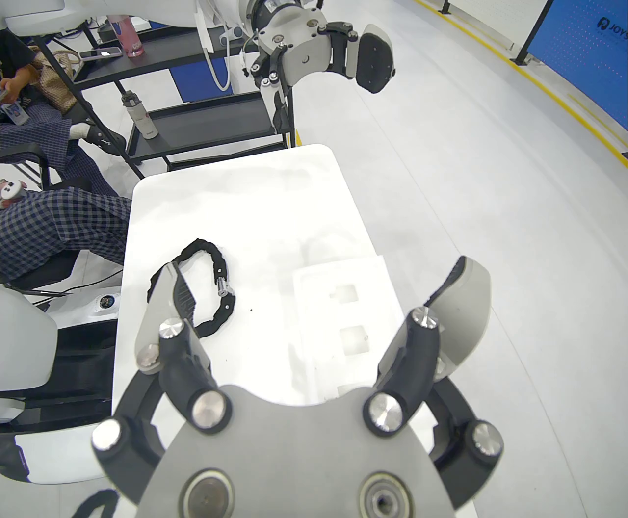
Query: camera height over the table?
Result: 50.1 cm.
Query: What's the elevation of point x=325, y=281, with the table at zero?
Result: 3.3 cm.
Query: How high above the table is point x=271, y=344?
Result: 0.0 cm.
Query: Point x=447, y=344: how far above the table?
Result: 41.4 cm.
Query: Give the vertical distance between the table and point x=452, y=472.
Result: 42.2 cm.
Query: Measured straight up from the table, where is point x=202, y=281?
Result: 0.0 cm.
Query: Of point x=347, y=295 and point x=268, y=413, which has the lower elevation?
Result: Point x=347, y=295.
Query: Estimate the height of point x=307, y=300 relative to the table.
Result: 3.4 cm.
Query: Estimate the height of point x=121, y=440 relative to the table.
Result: 42.2 cm.
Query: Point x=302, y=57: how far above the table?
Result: 37.7 cm.
